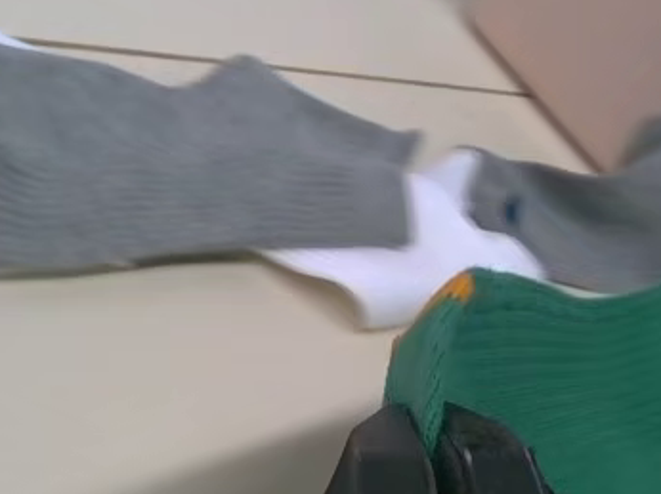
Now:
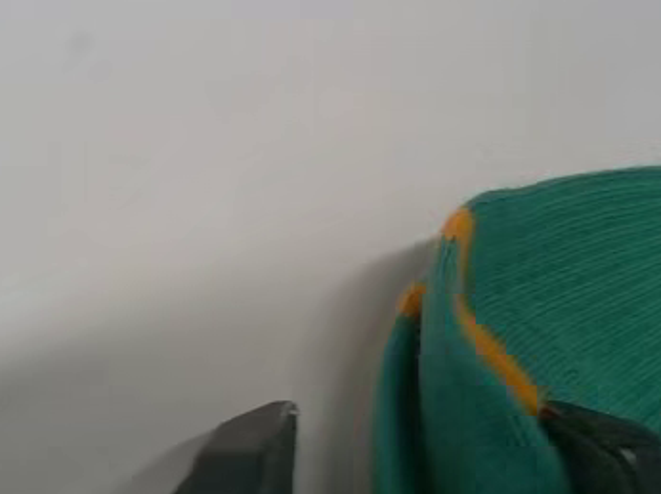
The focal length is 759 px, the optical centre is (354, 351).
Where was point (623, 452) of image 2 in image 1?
on the gripper
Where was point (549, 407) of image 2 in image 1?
on the gripper
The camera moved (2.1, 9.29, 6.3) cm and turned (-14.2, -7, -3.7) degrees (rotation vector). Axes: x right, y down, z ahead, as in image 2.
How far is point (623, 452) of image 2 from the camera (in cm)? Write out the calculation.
In image 1: it moves with the camera, so can't triangulate
Estimated depth ≈ 7.7 cm
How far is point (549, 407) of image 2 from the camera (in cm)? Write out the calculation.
In image 1: it moves with the camera, so can't triangulate
Estimated depth ≈ 8.9 cm
